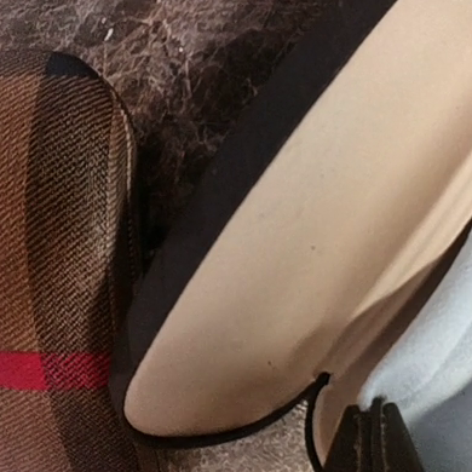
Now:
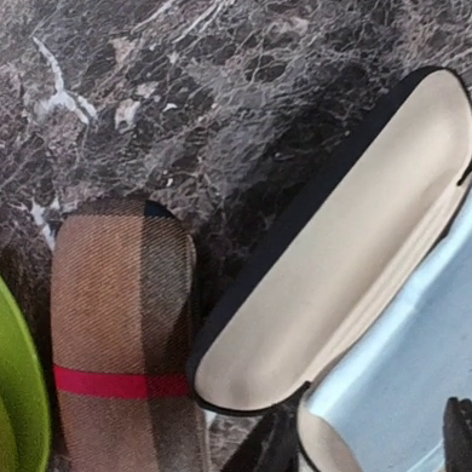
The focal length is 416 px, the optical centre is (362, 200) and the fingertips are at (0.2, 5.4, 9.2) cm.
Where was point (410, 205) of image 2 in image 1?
out of view
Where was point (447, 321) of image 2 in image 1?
out of view
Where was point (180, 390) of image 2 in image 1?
[101, 379]
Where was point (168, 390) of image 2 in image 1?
[81, 379]
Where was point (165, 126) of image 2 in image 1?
out of view
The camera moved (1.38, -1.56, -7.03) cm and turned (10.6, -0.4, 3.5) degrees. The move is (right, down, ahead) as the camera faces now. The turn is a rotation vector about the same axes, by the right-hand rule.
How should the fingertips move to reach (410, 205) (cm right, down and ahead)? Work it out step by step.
In image 1: out of view, so can't triangulate
Depth ≈ 17.4 cm
Right of the camera = (x - centre x) × depth / focal length = (410 - 362) × 17.4 / 416 = 2.0 cm
Down from the camera = (y - centre y) × depth / focal length = (205 - 200) × 17.4 / 416 = 0.2 cm
Offset = (right, down, depth) - fingertips = (2.0, 0.2, 17.4) - (0.2, 5.4, 9.2) = (1.8, -5.2, 8.2) cm
Between the fingers? no
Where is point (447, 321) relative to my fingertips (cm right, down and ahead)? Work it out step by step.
In image 1: out of view, so can't triangulate
Depth ≈ 16.2 cm
Right of the camera ≈ 3.4 cm
Down from the camera ≈ 4.9 cm
Offset = (right, down, depth) - fingertips = (3.4, 4.9, 16.2) - (0.2, 5.4, 9.2) = (3.2, -0.5, 7.0) cm
Between the fingers? no
